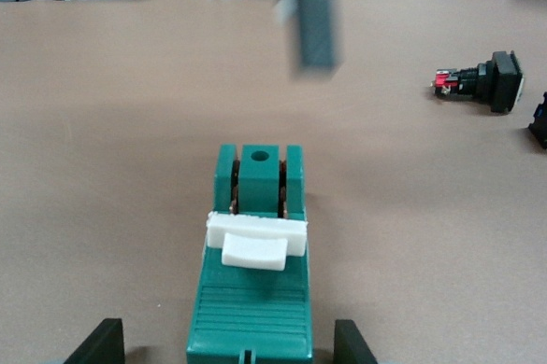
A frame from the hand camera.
shift to point the jaws at the load switch @ x=250, y=299 - 1.0cm right; 3.0cm up
